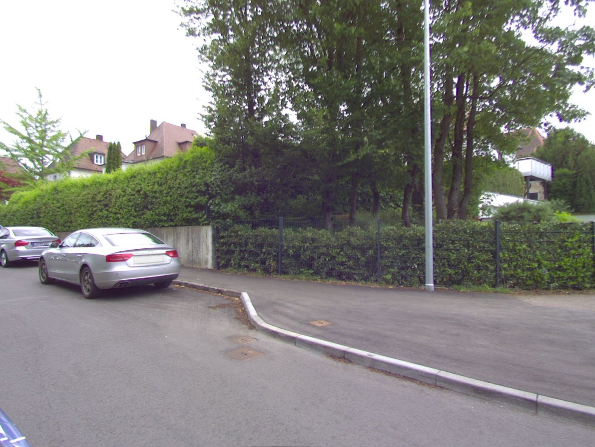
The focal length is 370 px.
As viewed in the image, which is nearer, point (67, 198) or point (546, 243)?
point (546, 243)

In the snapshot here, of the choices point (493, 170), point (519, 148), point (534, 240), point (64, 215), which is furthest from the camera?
point (64, 215)

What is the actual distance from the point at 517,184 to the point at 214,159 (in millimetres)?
19136

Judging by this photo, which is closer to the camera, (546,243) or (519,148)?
(546,243)

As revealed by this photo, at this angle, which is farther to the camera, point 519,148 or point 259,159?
point 519,148

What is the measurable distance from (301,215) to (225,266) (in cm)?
346

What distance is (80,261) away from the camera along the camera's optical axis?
7.28 metres

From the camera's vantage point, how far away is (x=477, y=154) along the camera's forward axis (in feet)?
50.2

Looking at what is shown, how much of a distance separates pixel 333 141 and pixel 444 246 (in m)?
3.62

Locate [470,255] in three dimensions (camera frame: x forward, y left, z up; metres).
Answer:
(8.28, -3.76, -0.69)

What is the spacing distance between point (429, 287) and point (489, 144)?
815 cm

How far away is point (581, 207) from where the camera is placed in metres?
30.6

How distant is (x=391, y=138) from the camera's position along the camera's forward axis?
10163mm

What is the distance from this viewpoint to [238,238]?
35.0ft

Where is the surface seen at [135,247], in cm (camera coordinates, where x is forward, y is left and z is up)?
(709, 316, -45)

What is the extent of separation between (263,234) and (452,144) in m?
8.69

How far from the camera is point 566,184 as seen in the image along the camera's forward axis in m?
31.5

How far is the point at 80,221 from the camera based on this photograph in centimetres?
1637

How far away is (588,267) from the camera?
8.60 m

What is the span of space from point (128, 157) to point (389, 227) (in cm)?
4056

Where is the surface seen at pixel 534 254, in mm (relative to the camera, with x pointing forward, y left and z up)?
(8309, -5148, -654)

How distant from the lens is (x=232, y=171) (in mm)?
11890

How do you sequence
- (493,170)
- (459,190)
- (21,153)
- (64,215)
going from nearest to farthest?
(493,170) < (64,215) < (459,190) < (21,153)
